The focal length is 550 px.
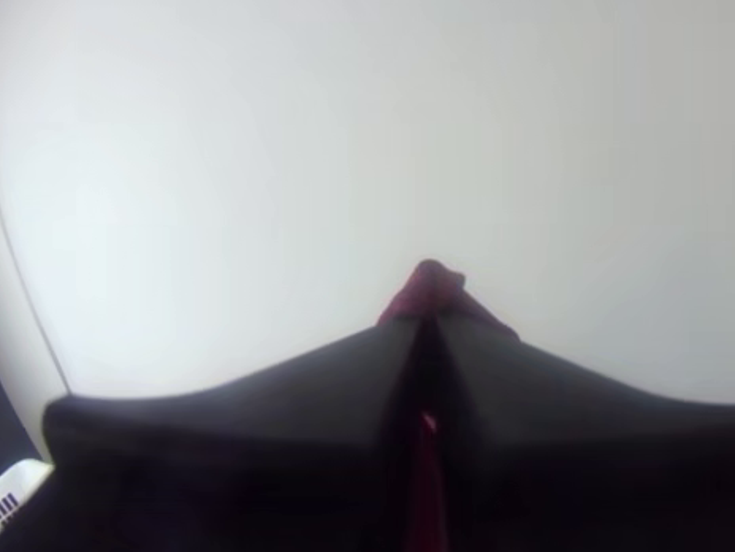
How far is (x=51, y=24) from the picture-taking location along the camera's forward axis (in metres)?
0.756

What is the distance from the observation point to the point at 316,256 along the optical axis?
693 mm

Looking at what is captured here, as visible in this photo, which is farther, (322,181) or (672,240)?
(322,181)

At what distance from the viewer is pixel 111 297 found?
0.947m

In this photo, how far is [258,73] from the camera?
62.0cm

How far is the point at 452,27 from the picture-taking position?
504mm

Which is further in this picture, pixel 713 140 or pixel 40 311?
pixel 40 311

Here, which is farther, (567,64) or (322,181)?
(322,181)

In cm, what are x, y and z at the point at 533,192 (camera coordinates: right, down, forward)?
(17.1, -8.4, 54.2)

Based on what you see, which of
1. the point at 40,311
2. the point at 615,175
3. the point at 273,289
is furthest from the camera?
the point at 40,311

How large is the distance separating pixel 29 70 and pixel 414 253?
2.623ft

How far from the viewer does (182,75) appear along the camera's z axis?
0.671 meters

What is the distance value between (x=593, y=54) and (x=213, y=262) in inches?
22.84

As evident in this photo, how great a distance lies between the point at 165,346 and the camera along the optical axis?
92.4 cm

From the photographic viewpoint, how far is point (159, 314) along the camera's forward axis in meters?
0.895

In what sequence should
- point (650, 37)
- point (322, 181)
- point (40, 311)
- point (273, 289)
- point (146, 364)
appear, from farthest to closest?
point (40, 311) > point (146, 364) > point (273, 289) > point (322, 181) > point (650, 37)

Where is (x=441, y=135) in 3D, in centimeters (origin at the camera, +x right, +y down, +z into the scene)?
(7.7, -14.8, 55.8)

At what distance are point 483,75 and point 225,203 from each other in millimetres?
391

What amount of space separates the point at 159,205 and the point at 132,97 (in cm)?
16.7

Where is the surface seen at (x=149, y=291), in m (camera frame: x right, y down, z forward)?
(-0.372, 0.036, 0.881)

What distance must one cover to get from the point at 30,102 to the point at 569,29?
93.8 cm

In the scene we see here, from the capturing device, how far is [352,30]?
549mm

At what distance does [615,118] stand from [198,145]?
1.731ft
